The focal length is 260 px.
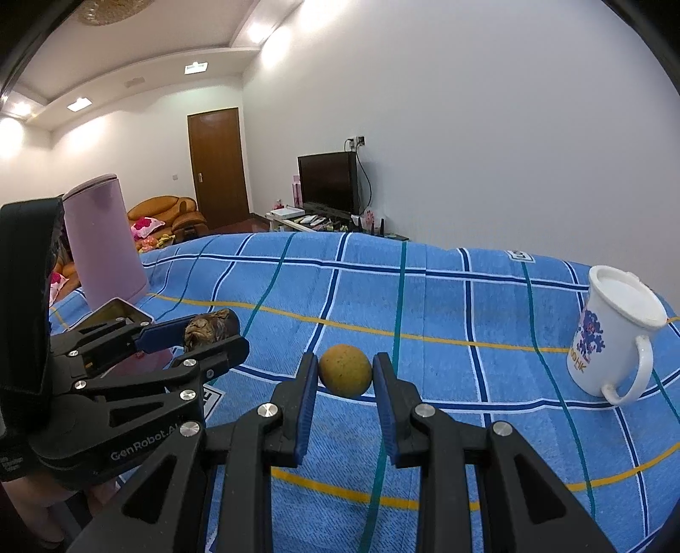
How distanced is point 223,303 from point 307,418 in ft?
0.85

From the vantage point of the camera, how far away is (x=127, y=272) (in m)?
0.33

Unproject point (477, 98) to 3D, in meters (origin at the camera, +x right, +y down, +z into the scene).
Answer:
(0.628, -0.910, 0.841)

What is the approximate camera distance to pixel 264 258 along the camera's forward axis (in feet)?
1.12

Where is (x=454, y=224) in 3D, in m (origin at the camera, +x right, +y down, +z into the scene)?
(0.581, -0.361, 1.252)

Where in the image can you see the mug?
(616,336)

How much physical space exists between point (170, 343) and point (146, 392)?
2.89 inches

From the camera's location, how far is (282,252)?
342mm

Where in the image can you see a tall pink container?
(104, 243)

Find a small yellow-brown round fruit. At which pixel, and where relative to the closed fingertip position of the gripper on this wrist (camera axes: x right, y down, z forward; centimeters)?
(345, 370), offset (0.0, -0.1, -1.4)

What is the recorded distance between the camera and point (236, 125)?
11.183 feet

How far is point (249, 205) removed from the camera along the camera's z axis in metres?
4.14

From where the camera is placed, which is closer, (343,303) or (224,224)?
(343,303)

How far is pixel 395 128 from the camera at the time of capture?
4.320 ft

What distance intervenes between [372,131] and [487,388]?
1.72 m

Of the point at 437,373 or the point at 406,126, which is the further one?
the point at 406,126

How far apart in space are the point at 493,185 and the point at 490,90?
474mm

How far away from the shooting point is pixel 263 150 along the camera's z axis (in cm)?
304.5

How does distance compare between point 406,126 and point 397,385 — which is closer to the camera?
point 397,385

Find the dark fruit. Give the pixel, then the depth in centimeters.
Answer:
(211, 326), 15.1 centimeters

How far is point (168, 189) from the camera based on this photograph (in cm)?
320.9

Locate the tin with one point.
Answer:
(115, 313)
